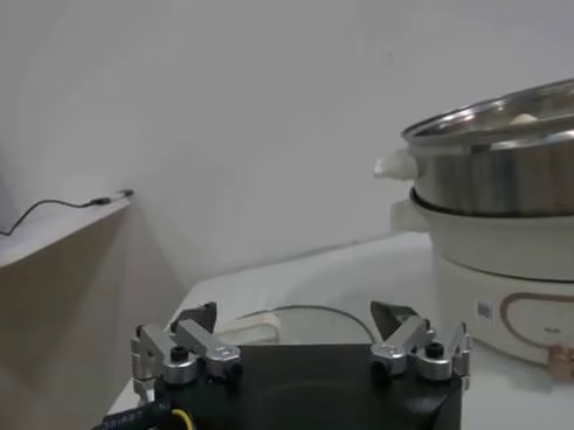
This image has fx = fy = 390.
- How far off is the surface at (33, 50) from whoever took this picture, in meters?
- 0.714 meters.
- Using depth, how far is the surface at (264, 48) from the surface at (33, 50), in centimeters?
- 44.4 centimeters.
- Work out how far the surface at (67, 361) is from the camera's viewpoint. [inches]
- 35.0 inches.
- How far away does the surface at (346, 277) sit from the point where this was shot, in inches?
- 25.1 inches.
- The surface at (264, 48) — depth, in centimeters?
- 69.2 centimeters.
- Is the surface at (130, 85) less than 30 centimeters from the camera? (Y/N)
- N.
